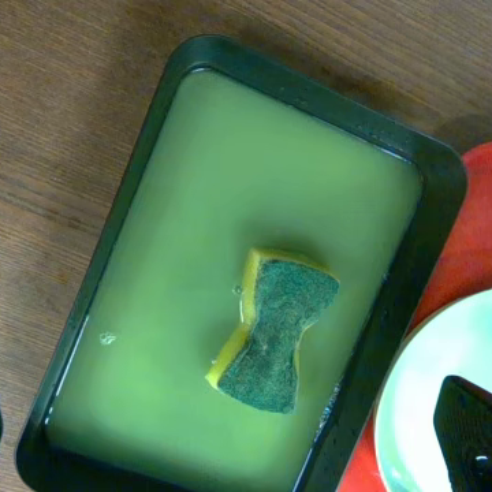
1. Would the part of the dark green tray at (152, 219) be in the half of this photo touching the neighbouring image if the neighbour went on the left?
Yes.
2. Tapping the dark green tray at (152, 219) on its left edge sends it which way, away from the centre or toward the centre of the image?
Toward the centre.
